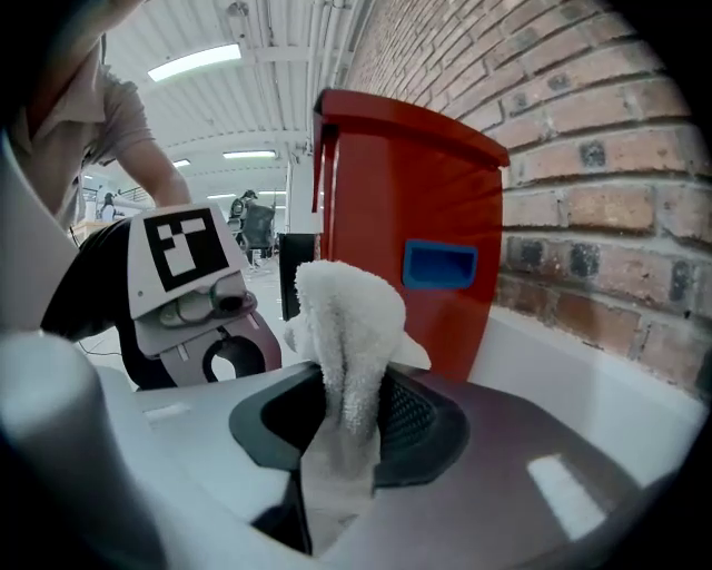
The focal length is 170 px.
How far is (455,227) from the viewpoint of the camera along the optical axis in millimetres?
126

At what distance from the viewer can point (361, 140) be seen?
9.9 centimetres

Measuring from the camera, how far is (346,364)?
0.265ft

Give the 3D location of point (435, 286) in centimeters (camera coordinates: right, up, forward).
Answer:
(6.7, -0.5, 12.9)

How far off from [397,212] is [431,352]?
0.438ft

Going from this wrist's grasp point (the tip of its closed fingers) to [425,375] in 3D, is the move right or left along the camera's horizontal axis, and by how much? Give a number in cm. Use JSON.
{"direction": "right", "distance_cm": 4.1}

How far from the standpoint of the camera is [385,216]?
0.368 ft

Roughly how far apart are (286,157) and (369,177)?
4729 mm

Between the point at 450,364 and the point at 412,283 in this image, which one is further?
the point at 450,364

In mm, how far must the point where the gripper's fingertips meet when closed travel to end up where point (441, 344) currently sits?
106

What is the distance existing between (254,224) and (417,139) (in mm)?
2828

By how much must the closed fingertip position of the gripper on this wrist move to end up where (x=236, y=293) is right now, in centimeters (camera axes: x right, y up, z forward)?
(-7.9, 4.3, 0.3)

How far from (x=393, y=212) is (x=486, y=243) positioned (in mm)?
107

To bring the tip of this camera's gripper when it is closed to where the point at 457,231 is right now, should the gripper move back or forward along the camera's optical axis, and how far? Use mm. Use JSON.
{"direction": "forward", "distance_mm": 20}

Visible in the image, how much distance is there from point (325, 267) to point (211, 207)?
0.110 m

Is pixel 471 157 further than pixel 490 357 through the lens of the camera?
No

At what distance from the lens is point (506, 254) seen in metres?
0.203

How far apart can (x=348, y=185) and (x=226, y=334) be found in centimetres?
14.8

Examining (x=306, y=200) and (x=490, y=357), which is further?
(x=306, y=200)

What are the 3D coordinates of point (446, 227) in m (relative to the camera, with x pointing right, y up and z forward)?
(0.077, 0.043, 0.124)

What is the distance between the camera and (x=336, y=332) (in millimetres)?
79

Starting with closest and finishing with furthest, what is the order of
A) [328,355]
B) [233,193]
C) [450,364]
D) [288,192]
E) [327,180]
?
[328,355] → [327,180] → [450,364] → [288,192] → [233,193]

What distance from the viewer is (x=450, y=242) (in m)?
0.127

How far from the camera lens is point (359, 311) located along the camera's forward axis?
79 millimetres

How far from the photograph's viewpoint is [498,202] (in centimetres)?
13.3

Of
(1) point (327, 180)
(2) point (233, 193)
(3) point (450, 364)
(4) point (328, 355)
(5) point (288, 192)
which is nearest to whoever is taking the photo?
(4) point (328, 355)

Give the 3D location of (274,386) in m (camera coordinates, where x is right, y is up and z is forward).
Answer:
(-0.034, -0.046, 0.062)
